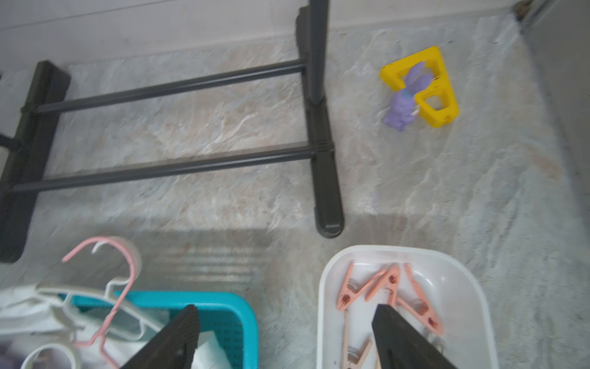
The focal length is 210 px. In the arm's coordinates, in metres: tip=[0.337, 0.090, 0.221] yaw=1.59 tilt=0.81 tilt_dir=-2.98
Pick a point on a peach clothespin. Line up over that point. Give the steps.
Peach clothespin: at (347, 296)
Where the gripper would land: (309, 285)
Gap right in the picture ~ 0.050 m
Gap up in the picture ~ -0.011 m
Picture right, in the arm's axes = (cos(yaw), sin(yaw)) = (cos(1.59), sin(1.59)) = (-0.019, 1.000)
Picture up, in the arm's axes = (-sin(yaw), cos(yaw)) = (-1.000, -0.019)
Move = gap right * picture right + gap up * picture up = 0.050 * (-0.019, 1.000) + (-0.011) * (-1.000, -0.019) = (0.010, 0.050) m
Goal = tip + move = (0.337, 0.090) + (0.010, 0.050) = (0.347, 0.140) m
Length of the move = sqrt(0.010**2 + 0.050**2) = 0.051 m
Already lined up (within 0.02 m)? 0.051 >= 0.02, so no
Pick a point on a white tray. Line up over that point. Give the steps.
White tray: at (451, 287)
Where the gripper would land: (309, 285)
Gap right in the picture ~ 0.166 m
Gap up in the picture ~ 0.002 m
Picture right, in the arm's axes = (cos(yaw), sin(yaw)) = (cos(1.59), sin(1.59)) = (-0.019, 1.000)
Picture up, in the arm's axes = (-sin(yaw), cos(yaw)) = (-1.000, -0.019)
Move = gap right * picture right + gap up * picture up = 0.166 * (-0.019, 1.000) + 0.002 * (-1.000, -0.019) = (-0.005, 0.166) m
Goal = tip + move = (0.337, 0.090) + (-0.005, 0.166) = (0.332, 0.256) m
Length of the move = sqrt((-0.005)**2 + 0.166**2) = 0.166 m
Already lined up (within 0.02 m)? 0.166 >= 0.02, so no
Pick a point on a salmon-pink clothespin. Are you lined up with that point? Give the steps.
Salmon-pink clothespin: at (388, 281)
Where the gripper would land: (309, 285)
Gap right in the picture ~ 0.102 m
Gap up in the picture ~ 0.007 m
Picture right, in the arm's axes = (cos(yaw), sin(yaw)) = (cos(1.59), sin(1.59)) = (-0.019, 1.000)
Picture up, in the arm's axes = (-sin(yaw), cos(yaw)) = (-1.000, -0.019)
Move = gap right * picture right + gap up * picture up = 0.102 * (-0.019, 1.000) + 0.007 * (-1.000, -0.019) = (-0.009, 0.102) m
Goal = tip + move = (0.337, 0.090) + (-0.009, 0.102) = (0.328, 0.192) m
Length of the move = sqrt((-0.009)**2 + 0.102**2) = 0.102 m
Lined up (within 0.02 m)? 0.102 >= 0.02, so no
